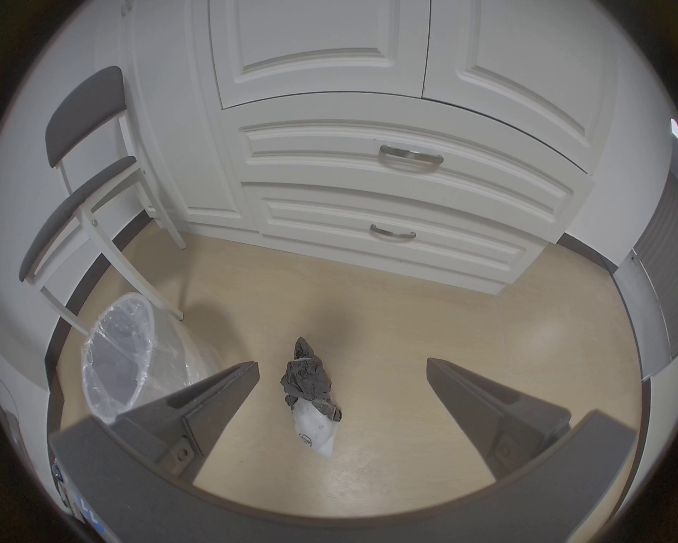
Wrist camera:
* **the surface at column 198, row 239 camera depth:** 677 millimeters
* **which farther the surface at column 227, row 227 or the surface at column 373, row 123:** The surface at column 227, row 227
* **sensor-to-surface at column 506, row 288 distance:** 512 millimeters
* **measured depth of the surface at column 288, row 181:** 378 millimeters
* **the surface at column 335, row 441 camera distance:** 285 millimeters
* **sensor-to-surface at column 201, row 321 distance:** 446 millimeters
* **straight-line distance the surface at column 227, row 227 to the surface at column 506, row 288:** 1034 millimeters
